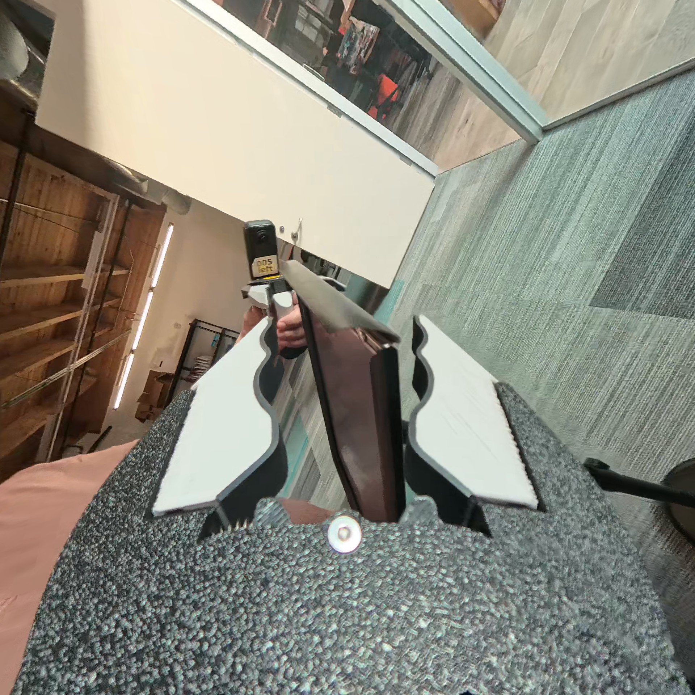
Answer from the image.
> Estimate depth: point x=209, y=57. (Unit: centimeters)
about 171.9cm
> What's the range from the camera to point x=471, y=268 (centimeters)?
about 170.5cm
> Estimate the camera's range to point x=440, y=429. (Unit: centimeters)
about 7.7cm
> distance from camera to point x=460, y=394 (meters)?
about 0.088m
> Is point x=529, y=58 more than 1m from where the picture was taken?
yes
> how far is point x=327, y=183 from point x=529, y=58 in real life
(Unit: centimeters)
about 142.9cm
